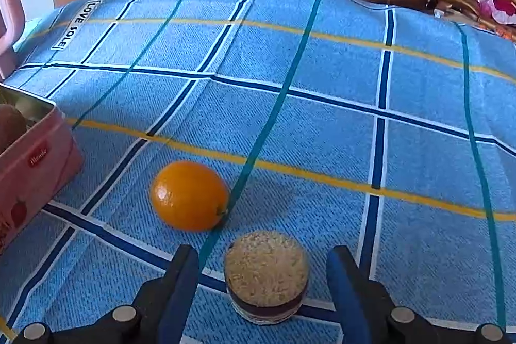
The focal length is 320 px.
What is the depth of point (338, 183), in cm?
18.2
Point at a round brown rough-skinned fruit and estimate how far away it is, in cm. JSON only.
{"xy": [0, 124], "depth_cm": 17.2}
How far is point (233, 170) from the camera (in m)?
0.191
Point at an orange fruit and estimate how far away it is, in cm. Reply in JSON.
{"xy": [189, 196], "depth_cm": 14.5}
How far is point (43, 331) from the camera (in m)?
0.061
